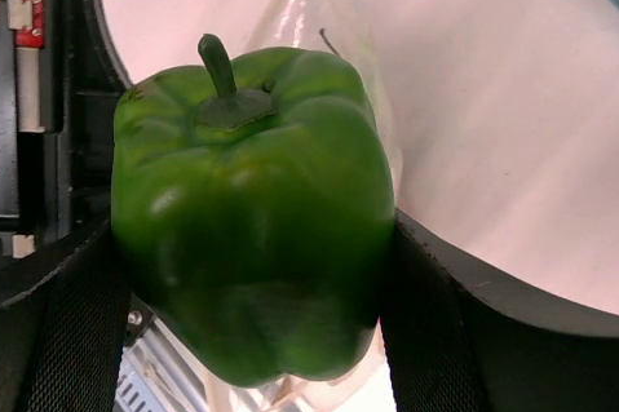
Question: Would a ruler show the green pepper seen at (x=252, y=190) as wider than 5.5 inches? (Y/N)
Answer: N

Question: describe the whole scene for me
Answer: A glossy green bell pepper with its stem up sits between two black gripper fingers. Behind it there's a pale, whitish surface with some clear plastic-looking material. Black equipment with a bit of red shows along the left edge.

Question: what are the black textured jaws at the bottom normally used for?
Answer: gripping and holding objects

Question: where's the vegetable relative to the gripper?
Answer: It's between the two black gripper fingers.

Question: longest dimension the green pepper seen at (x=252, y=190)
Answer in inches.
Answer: It's about 3.6 inches long.

